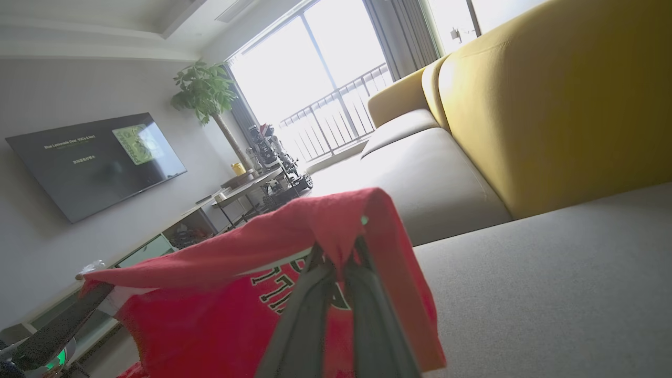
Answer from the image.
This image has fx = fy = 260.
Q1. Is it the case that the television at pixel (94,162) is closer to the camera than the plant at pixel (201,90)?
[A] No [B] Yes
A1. [B] Yes

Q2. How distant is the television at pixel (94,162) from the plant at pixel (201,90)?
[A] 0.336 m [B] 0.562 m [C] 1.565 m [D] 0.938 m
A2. [C] 1.565 m

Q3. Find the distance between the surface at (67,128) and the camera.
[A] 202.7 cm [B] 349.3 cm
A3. [A] 202.7 cm

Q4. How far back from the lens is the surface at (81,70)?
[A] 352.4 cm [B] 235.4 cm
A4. [B] 235.4 cm

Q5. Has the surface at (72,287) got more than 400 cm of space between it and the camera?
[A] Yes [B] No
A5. [B] No

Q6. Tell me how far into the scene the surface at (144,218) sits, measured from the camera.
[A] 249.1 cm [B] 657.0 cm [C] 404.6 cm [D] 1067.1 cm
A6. [A] 249.1 cm

